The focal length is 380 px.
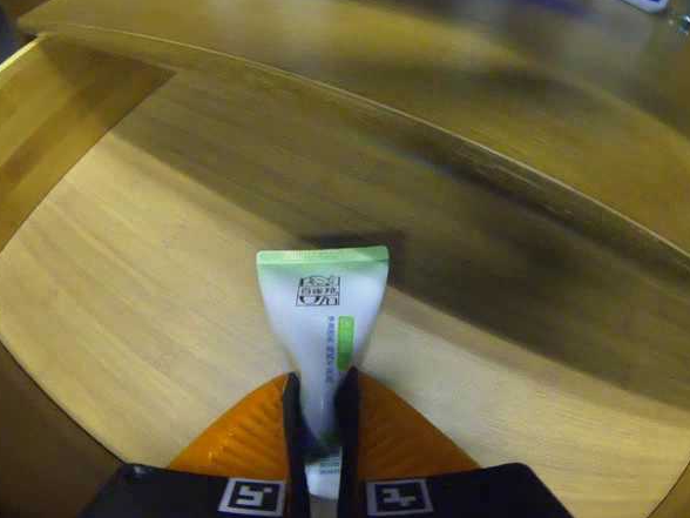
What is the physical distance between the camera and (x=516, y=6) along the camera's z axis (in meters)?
0.11

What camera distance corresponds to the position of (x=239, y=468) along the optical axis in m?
0.08

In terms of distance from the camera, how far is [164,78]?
0.23 metres

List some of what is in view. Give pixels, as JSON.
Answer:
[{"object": "tube", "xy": [323, 311]}]

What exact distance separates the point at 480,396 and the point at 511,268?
71 mm

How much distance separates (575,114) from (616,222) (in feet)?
0.11

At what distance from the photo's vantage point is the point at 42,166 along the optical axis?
0.17 meters

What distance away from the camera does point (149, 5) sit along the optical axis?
10.8cm

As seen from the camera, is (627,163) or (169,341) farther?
(169,341)

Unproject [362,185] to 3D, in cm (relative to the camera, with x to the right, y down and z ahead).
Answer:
(0.9, -4.4, 19.8)

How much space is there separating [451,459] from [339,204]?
0.473 ft

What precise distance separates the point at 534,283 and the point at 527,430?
7.9 centimetres

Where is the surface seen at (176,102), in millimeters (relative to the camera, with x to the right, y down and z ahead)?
(-118, -123, 229)

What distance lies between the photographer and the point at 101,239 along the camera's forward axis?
0.586 feet

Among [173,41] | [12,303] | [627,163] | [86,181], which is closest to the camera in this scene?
[627,163]

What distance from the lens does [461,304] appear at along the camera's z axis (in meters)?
0.17

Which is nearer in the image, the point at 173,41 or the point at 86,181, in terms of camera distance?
the point at 173,41

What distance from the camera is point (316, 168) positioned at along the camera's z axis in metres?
0.20
